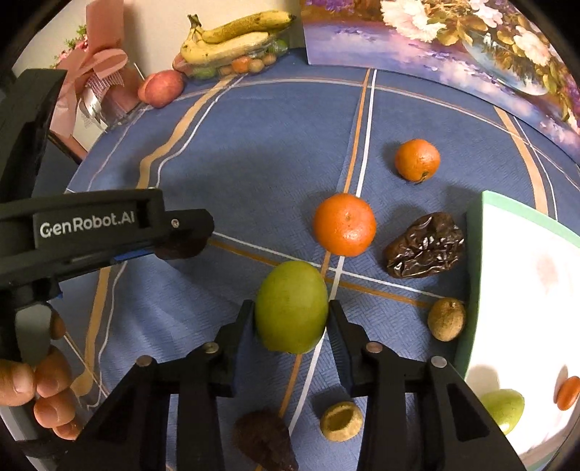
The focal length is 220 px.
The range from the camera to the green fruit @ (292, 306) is 10 cm.
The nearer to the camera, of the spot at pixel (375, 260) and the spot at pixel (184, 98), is the spot at pixel (375, 260).
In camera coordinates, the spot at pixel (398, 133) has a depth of 16 cm.
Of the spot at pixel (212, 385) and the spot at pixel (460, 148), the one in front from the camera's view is the spot at pixel (212, 385).
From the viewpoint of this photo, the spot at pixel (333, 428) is 9 cm away.
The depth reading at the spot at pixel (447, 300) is 10 cm.
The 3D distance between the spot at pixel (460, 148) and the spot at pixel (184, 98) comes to 40 cm.
